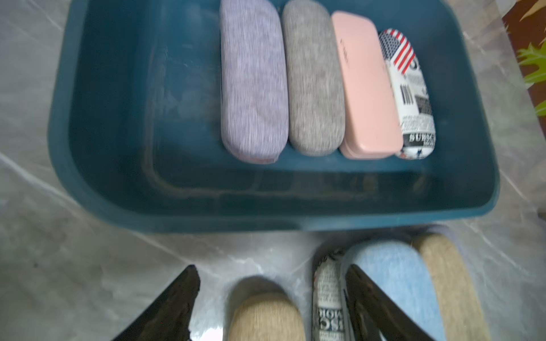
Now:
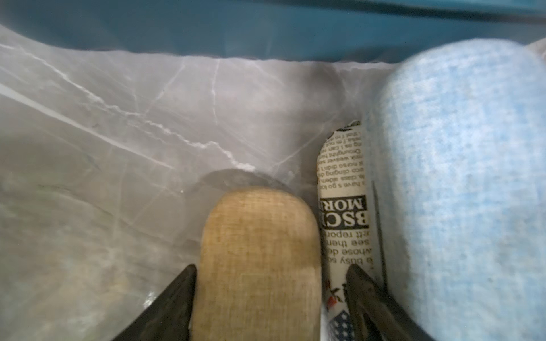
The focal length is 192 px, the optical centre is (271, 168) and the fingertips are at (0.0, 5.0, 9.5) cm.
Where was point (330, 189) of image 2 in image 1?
[324, 302]
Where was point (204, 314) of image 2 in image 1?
out of view
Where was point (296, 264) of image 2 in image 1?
out of view
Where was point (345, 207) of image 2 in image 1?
[332, 315]
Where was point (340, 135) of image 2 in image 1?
[331, 263]
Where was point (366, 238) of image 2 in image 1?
[343, 340]
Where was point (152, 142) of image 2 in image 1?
[211, 260]
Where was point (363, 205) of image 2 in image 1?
[344, 318]
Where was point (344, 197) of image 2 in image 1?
[332, 309]
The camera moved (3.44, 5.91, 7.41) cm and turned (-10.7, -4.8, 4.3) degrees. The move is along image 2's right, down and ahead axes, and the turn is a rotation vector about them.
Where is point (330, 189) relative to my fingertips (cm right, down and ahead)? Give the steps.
Match in image 1: (324, 302)
Lens distortion: small, but non-square pixels can throw off triangulation
Estimated depth ≈ 9.8 cm
Right of the camera = (x - centre x) × depth / focal length = (330 - 271) × 9.8 / 192 = 3.0 cm
Down from the camera = (y - centre y) × depth / focal length = (189 - 168) × 9.8 / 192 = 1.1 cm
From the fingertips = (right, down, depth) - fingertips = (3.0, 1.1, 9.8) - (0.0, 5.0, 9.5) = (3.0, -3.9, 0.3) cm
Between the fingers? no
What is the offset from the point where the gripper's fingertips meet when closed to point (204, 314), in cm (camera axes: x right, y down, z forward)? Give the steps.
Match in image 1: out of view, so can't triangulate
Estimated depth ≈ 7.9 cm
Right of the camera ≈ -2.7 cm
Down from the camera ≈ 5.6 cm
From the fingertips = (right, down, depth) - fingertips = (-2.7, 5.6, 7.9) - (0.0, 5.0, 9.5) = (-2.7, 0.6, -1.6) cm
Between the fingers? maybe
